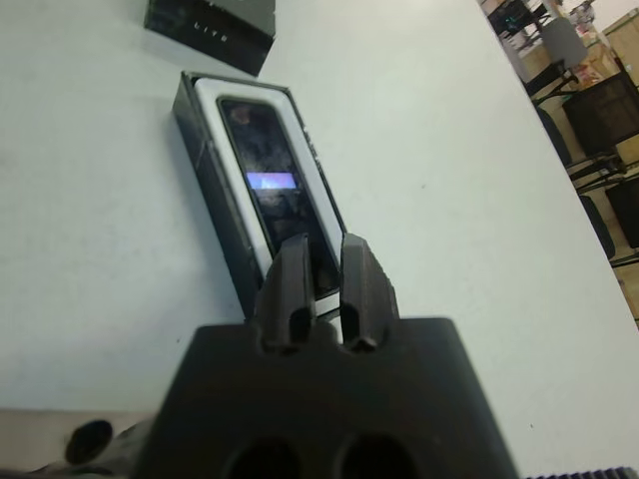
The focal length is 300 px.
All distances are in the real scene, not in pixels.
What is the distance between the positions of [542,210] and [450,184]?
0.201 m

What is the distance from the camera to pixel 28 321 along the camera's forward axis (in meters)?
0.080

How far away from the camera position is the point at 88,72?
110 millimetres

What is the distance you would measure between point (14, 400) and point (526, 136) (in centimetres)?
56.0

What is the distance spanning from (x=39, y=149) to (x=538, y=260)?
383 mm

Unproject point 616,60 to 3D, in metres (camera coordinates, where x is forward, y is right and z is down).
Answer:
(2.130, 2.169, -1.484)

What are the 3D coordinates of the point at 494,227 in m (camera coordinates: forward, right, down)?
(0.275, 0.153, -0.027)

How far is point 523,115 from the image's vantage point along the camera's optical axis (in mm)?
463

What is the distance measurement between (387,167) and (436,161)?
71 mm

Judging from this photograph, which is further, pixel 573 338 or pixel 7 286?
pixel 573 338

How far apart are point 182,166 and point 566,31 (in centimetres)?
278.0

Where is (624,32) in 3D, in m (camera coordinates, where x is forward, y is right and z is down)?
(2.091, 2.233, -1.699)

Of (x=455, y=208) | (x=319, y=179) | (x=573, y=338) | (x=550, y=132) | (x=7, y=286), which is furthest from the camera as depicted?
(x=550, y=132)

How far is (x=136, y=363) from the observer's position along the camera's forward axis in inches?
3.59

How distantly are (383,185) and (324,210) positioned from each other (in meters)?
0.079

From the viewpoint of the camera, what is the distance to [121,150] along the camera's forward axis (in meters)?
0.109

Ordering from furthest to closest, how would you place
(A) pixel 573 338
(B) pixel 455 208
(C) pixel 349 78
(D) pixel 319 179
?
1. (A) pixel 573 338
2. (B) pixel 455 208
3. (C) pixel 349 78
4. (D) pixel 319 179

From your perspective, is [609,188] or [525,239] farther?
[609,188]

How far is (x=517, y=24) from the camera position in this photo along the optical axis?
3281 mm

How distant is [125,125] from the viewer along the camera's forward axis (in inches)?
4.43

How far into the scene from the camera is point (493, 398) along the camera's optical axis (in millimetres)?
189

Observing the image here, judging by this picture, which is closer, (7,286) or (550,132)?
(7,286)

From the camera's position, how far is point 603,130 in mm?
1929
